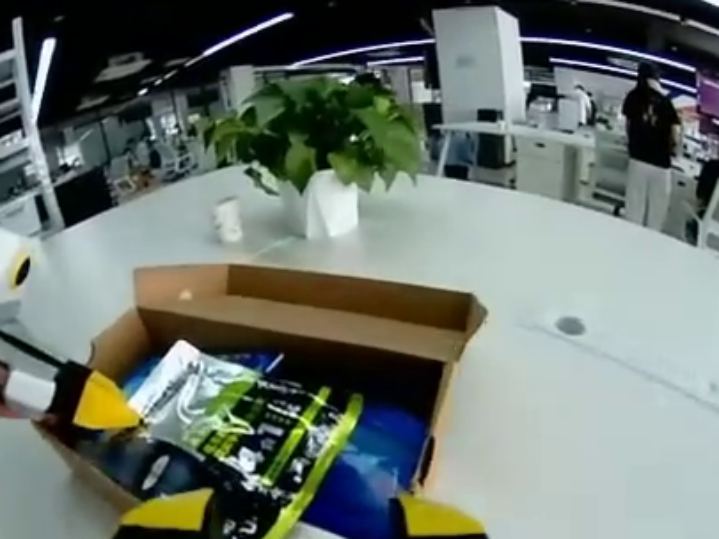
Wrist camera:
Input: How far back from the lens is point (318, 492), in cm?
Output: about 16.4cm
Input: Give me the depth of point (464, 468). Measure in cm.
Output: about 24.1cm
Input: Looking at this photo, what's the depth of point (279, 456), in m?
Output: about 0.178m
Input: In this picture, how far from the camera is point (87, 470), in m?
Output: about 0.166m
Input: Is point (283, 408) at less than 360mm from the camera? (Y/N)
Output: Y
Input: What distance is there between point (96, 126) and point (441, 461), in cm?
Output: about 642.3cm
